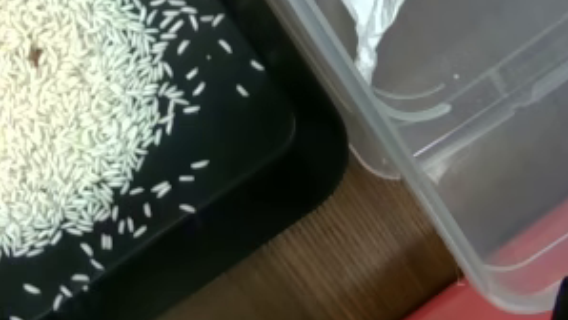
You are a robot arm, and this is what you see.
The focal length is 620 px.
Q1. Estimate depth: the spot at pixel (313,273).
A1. roughly 11.1 inches

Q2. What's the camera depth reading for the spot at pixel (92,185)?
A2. roughly 9.7 inches

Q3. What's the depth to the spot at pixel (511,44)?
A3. roughly 10.4 inches

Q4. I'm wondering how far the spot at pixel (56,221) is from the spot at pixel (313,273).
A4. roughly 4.4 inches

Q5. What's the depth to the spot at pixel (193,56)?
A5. roughly 9.5 inches

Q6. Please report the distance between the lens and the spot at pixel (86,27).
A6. roughly 8.9 inches

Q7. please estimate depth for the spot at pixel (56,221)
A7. roughly 9.8 inches

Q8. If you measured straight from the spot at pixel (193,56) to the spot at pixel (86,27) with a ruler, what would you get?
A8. roughly 1.7 inches

